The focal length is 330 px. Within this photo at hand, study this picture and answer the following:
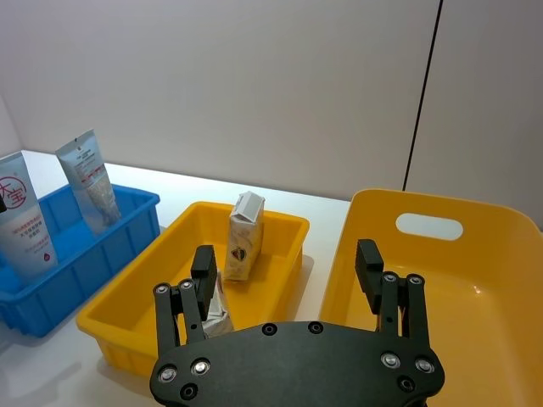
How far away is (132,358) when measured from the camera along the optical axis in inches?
12.42

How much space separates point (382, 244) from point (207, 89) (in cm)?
41.7

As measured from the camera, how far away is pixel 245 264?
423mm

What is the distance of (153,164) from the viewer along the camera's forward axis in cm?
75.9

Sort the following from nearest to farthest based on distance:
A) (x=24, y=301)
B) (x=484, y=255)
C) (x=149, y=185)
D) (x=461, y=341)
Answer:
(x=24, y=301)
(x=461, y=341)
(x=484, y=255)
(x=149, y=185)

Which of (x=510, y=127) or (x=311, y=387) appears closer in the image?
(x=311, y=387)

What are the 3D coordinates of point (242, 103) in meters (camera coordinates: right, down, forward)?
(-0.057, -0.185, 0.617)

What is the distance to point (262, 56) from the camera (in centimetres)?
55.9

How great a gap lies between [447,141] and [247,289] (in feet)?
1.289

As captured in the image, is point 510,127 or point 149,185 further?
point 149,185

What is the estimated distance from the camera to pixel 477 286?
0.441 meters

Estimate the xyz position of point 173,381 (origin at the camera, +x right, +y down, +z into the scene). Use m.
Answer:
(-0.031, 0.056, 0.103)

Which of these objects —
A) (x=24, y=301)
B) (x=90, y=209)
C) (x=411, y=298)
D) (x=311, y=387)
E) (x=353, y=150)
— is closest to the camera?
(x=311, y=387)

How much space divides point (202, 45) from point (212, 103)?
0.103 metres

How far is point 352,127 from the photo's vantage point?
1.889 ft

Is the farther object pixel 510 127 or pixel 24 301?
pixel 510 127

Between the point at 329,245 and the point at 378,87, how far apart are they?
10.30 inches

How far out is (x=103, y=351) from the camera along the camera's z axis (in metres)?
0.329

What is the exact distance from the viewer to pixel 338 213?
0.597m

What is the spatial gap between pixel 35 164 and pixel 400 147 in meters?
0.802

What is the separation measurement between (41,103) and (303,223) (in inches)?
27.85

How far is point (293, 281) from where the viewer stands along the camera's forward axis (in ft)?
1.407

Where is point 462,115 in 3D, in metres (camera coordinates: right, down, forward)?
(0.290, -0.133, 0.506)
